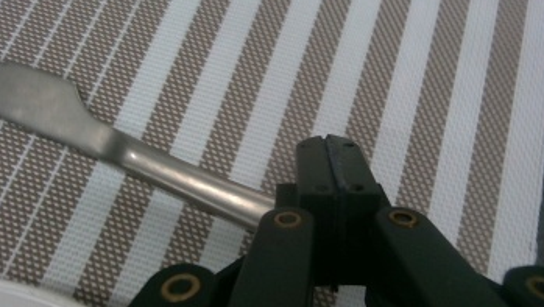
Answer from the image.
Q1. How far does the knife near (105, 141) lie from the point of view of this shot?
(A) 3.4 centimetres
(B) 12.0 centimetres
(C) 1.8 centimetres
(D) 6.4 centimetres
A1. B

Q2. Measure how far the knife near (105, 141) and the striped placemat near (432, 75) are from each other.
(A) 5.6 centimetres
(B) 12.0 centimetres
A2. B

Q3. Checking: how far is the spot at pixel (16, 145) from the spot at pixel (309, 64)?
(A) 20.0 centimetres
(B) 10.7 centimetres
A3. B

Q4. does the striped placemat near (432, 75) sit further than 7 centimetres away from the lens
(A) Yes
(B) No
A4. A

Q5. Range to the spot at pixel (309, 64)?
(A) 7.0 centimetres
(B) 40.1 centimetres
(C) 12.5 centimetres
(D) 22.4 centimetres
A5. C

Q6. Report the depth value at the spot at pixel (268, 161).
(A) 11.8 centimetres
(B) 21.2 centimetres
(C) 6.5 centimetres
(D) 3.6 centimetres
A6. A

